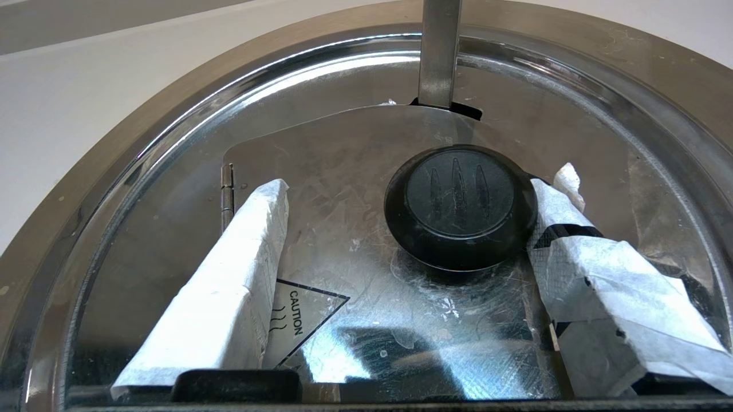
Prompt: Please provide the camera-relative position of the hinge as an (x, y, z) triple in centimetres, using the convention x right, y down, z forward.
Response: (-5.8, -1.5, 15.2)

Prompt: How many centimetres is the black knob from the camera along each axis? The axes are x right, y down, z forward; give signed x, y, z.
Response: (2.5, -0.2, 10.3)

